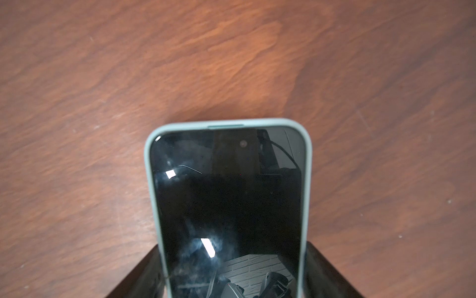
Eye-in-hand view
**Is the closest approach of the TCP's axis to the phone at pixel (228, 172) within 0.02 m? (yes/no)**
No.

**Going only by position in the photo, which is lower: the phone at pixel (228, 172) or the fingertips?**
The fingertips.

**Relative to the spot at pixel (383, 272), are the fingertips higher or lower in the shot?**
Higher.

